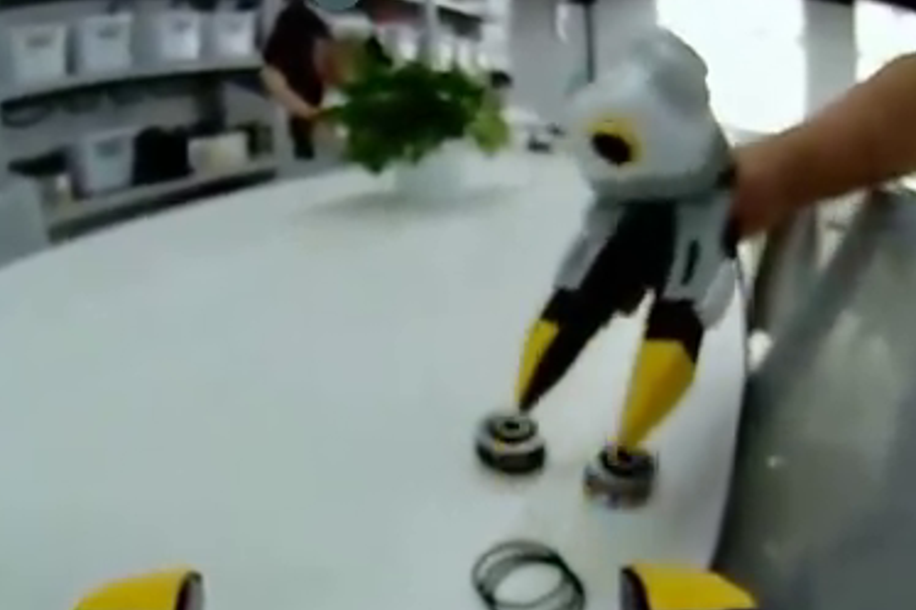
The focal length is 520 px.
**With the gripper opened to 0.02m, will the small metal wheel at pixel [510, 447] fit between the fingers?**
No

